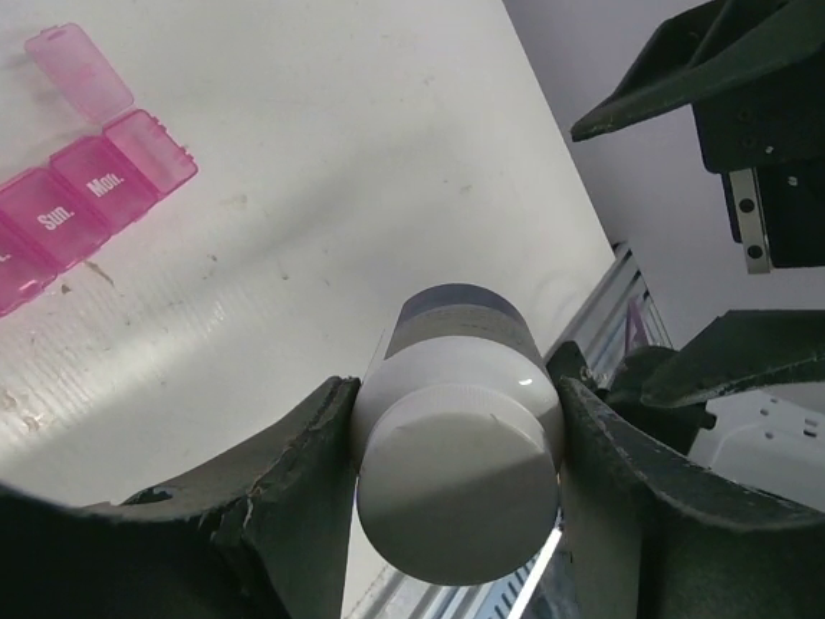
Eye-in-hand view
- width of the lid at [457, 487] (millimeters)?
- It measures about 37 mm.
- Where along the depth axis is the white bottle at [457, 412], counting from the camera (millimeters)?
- Maybe 102 mm.
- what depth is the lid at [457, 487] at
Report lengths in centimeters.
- About 10 cm.
